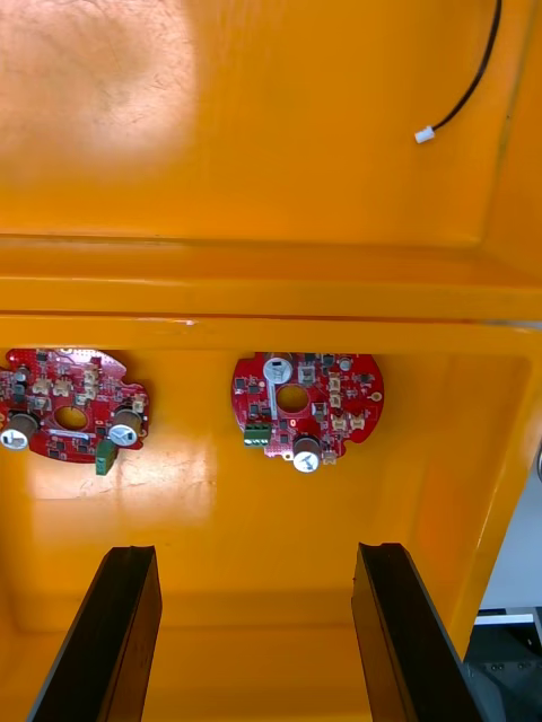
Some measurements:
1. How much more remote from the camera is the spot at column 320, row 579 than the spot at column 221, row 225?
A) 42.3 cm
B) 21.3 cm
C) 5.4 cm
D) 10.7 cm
D
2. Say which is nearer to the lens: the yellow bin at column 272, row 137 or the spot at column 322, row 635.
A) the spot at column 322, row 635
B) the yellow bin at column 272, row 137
B
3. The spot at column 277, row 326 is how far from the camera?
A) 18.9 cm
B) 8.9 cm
A
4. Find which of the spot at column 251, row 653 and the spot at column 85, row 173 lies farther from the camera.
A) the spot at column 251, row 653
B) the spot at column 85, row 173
A
